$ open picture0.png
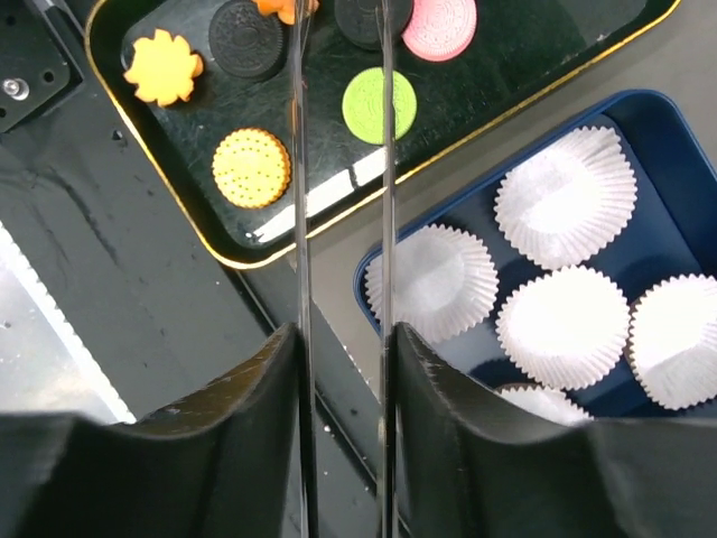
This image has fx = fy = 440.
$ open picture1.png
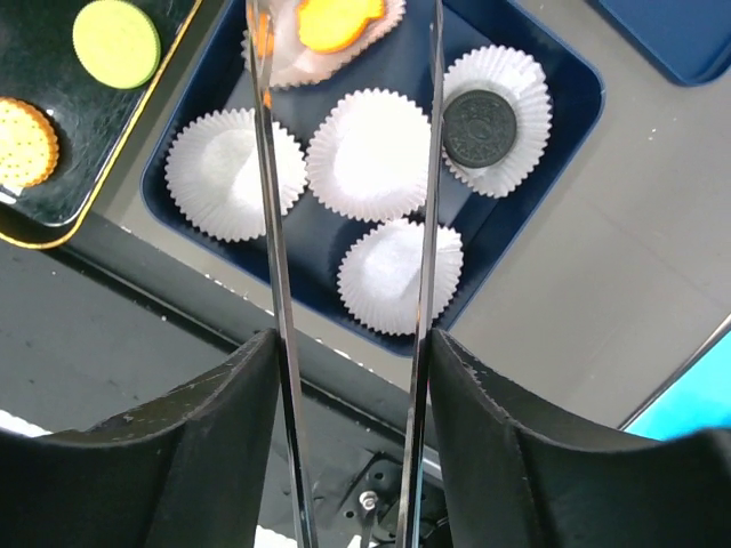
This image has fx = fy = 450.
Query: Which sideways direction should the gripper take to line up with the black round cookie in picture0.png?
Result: left
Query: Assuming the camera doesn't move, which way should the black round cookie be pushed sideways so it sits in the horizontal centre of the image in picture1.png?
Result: left
